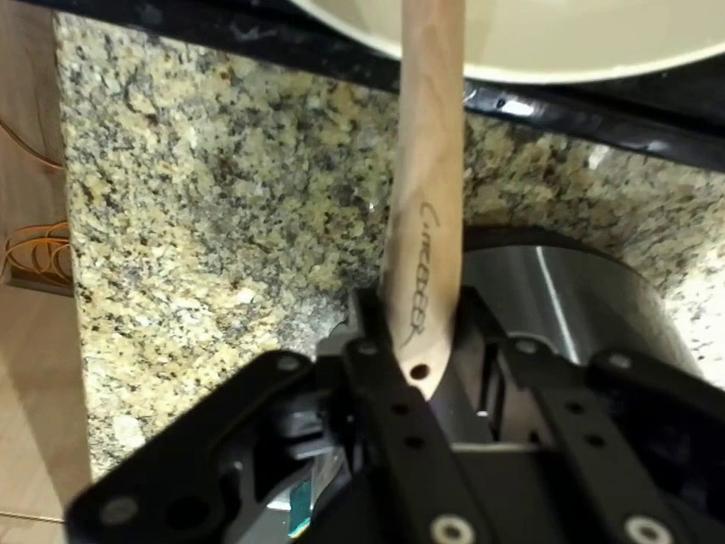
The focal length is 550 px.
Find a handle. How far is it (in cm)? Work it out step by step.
Location: (424, 231)
Edge pixels: (392, 195), (461, 200)
Apparent size = sqrt((461 - 392)^2 + (200 - 195)^2) = 69 px
Physical size: about 2.0 cm
Depth = focal length * physical size / apparent size = 550 * 2.0 / 69 = 15.9 cm
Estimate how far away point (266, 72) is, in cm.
30.9
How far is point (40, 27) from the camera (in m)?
1.139
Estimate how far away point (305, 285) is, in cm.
42.3
